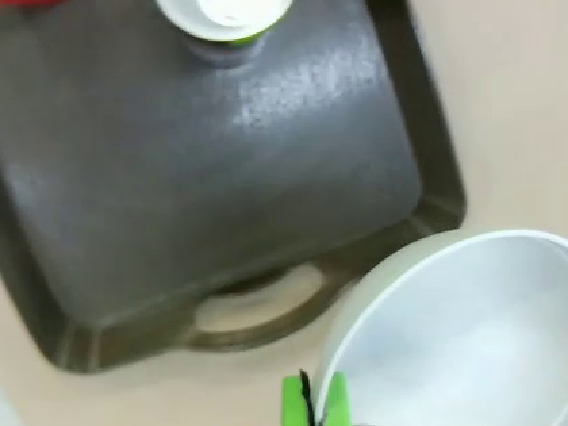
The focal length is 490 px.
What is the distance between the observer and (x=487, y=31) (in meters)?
0.283

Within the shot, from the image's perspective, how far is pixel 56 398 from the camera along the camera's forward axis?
0.308 metres

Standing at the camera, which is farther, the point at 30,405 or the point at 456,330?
the point at 30,405

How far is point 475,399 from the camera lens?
157 mm

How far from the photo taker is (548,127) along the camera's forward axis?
304mm

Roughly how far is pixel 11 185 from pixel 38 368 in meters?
0.128

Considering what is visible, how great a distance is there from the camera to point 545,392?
0.155 meters

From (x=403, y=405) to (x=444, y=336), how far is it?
0.091ft

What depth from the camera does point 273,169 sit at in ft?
0.960

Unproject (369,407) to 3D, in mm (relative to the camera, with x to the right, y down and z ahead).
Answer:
(28, 64, 152)

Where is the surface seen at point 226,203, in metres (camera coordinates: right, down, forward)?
(-0.035, -0.006, 0.294)

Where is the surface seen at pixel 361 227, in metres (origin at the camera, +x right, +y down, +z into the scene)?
(0.050, 0.009, 0.310)

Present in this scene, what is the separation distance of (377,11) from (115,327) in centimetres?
25.8

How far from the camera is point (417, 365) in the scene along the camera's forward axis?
154 mm

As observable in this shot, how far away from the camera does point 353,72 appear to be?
0.286 m

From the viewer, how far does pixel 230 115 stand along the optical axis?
0.281 m

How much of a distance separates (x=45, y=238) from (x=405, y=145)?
0.766 ft

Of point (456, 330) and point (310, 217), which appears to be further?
point (310, 217)

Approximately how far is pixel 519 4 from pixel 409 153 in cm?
12.9

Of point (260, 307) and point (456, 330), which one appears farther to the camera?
point (260, 307)

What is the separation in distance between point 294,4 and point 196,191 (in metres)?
0.125
